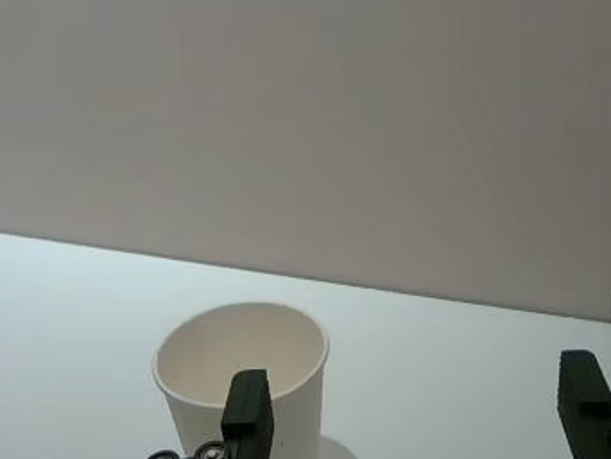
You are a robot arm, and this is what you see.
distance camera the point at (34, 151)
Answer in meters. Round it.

~0.65 m.

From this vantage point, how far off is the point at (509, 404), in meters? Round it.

~0.47 m.

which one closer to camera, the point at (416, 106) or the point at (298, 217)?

The point at (416, 106).

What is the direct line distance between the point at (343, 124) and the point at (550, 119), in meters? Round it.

~0.16 m.

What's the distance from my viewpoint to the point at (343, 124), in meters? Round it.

~0.55 m.

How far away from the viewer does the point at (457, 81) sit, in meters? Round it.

~0.51 m.

